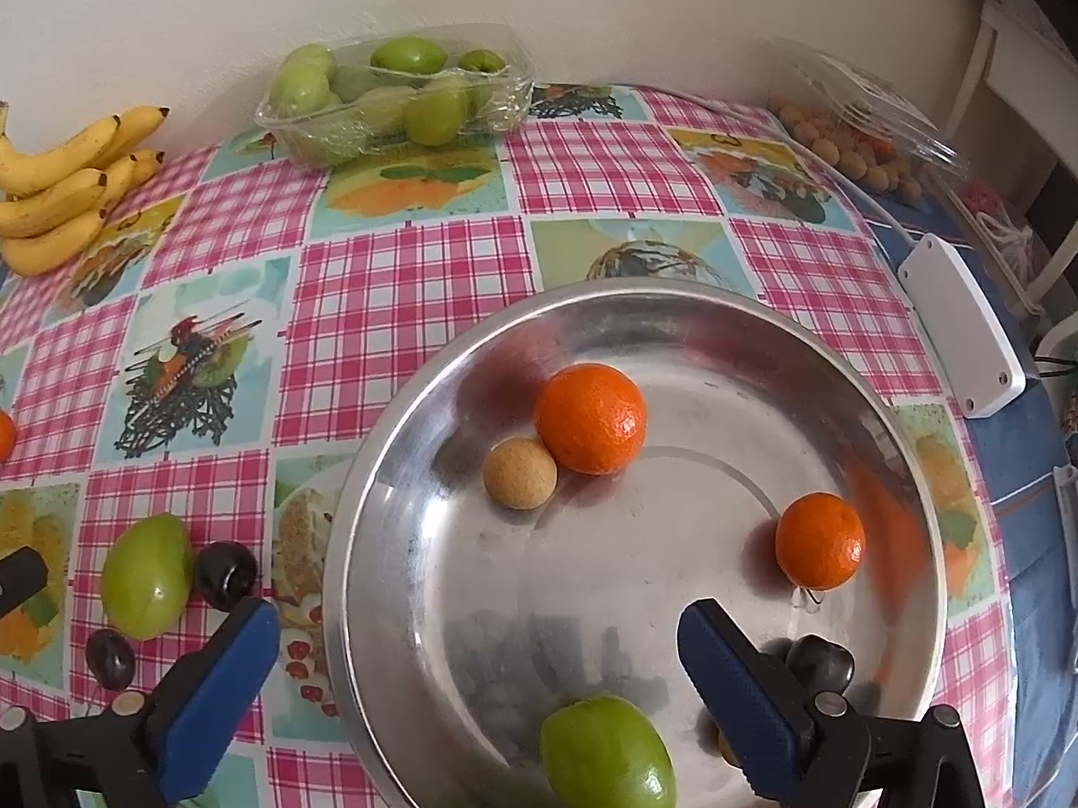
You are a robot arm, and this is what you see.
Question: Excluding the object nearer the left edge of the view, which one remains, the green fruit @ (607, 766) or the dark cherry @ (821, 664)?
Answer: The dark cherry

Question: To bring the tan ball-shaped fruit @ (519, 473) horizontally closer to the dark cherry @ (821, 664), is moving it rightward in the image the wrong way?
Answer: No

